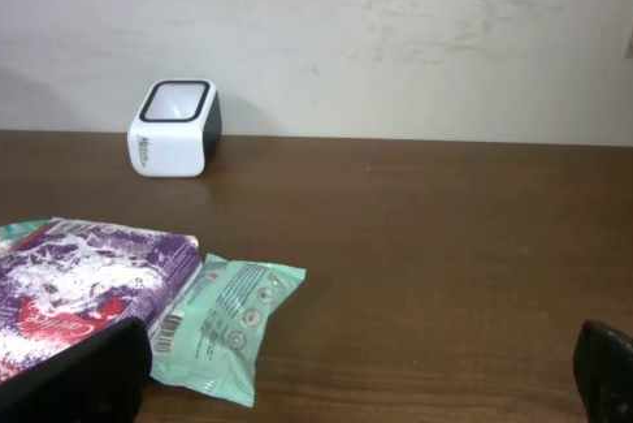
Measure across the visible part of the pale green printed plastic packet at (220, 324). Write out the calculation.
Physical size ≈ 9.6 cm
Opposite edges: (195, 389), (246, 262)
Size in pixels = √((246 − 195)² + (389 − 262)²) = 137 px
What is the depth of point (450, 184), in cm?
51.1
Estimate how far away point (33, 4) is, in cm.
55.7
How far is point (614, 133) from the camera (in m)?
0.60
